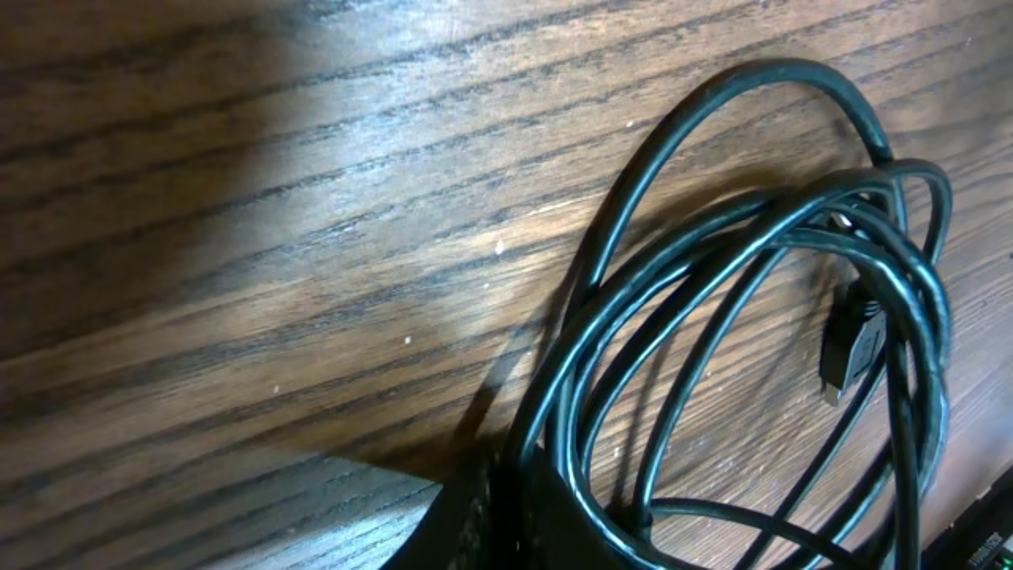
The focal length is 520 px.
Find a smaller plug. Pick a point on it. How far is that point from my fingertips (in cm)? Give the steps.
Where the fingertips would meet: pixel (503, 467), depth ≈ 9.5 cm
Smaller plug: pixel (857, 323), depth ≈ 14.2 cm
Ahead = object depth - fingertip depth = 14.2 - 9.5 = 4.7 cm
Right of the fingertips ≈ 9.8 cm
Down from the fingertips ≈ -2.3 cm
Distance = sqrt(ahead^2 + right^2 + down^2) = sqrt(4.7^2 + 9.8^2 + (-2.3)^2) = 11.1 cm
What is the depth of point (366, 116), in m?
0.062
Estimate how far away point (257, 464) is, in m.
0.073
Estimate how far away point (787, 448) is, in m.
0.174
